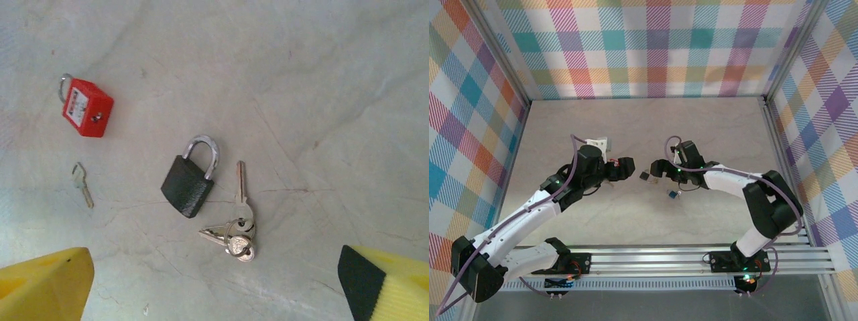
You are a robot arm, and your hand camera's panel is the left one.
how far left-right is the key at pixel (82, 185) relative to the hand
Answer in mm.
left: 130
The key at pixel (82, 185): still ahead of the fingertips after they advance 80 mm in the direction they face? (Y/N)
Y
